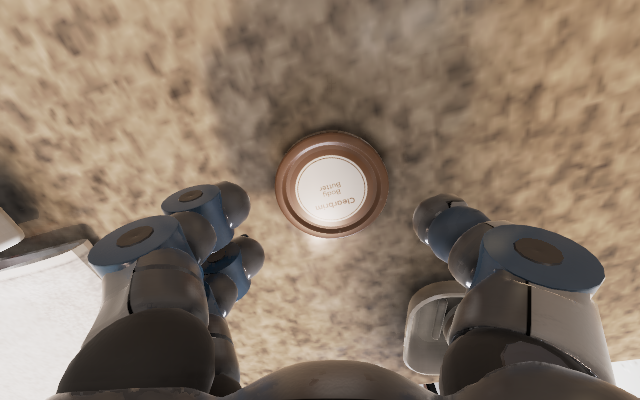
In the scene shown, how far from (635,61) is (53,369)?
1.542 ft

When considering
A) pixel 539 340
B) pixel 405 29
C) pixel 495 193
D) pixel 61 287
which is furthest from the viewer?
pixel 61 287

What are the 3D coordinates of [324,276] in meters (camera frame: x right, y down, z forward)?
(0.004, 0.059, 0.185)

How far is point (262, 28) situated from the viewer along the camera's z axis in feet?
0.39

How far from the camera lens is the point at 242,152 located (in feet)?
0.48

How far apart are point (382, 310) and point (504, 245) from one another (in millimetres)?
149

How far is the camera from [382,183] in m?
0.14

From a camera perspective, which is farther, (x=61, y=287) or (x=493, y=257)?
(x=61, y=287)

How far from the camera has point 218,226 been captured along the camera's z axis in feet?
0.30

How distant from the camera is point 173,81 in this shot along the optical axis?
131 millimetres

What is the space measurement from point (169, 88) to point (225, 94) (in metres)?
0.03

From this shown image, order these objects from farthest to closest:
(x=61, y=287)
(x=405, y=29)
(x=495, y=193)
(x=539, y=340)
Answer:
(x=61, y=287) > (x=495, y=193) > (x=405, y=29) > (x=539, y=340)

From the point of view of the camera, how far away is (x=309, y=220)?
0.511 ft

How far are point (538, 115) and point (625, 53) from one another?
4.2 cm

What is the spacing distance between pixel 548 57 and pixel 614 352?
26.6 centimetres

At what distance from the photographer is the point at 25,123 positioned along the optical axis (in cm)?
14.4

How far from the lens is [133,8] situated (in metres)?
0.12

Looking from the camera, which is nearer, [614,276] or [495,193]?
[495,193]

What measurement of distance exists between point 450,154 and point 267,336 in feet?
0.69

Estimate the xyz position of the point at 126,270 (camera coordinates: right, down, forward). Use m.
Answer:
(-0.050, 0.018, 0.061)

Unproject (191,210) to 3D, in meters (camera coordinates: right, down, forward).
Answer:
(-0.045, 0.004, 0.084)

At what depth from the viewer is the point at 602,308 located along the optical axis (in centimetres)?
18.8
